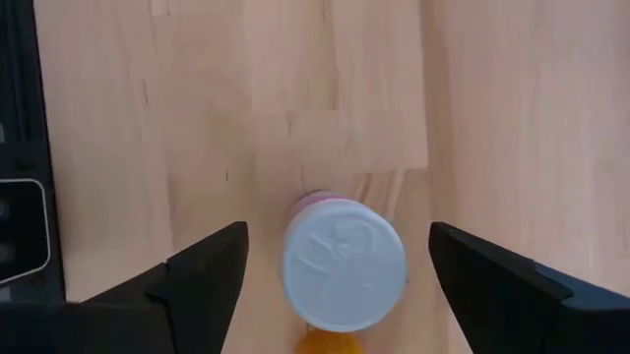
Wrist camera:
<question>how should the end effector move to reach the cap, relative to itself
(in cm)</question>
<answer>0.2 centimeters to the left, 0.2 centimeters down, 1.9 centimeters back</answer>
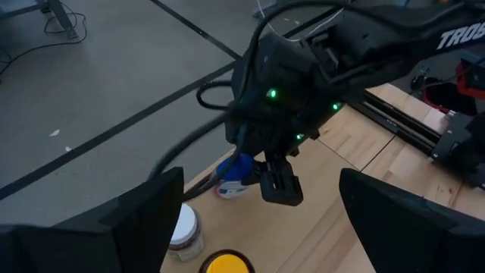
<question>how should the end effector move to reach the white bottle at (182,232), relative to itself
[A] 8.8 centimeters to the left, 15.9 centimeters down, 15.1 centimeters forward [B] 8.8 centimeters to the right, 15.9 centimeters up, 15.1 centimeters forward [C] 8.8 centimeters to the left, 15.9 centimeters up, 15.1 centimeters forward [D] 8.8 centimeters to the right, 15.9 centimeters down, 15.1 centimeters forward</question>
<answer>A</answer>
